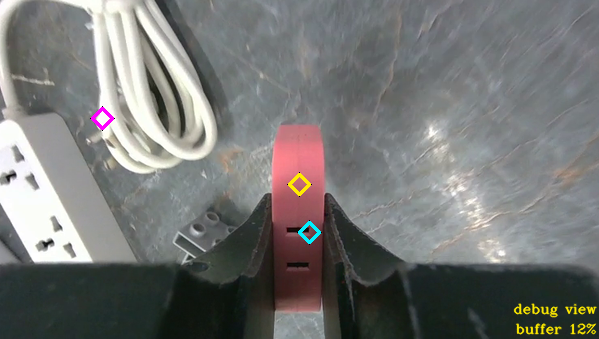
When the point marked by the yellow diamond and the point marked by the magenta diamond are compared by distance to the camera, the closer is the point marked by the yellow diamond.
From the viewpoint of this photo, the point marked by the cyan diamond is 4.4in away.
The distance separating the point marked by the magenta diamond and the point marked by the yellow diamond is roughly 5.2in.
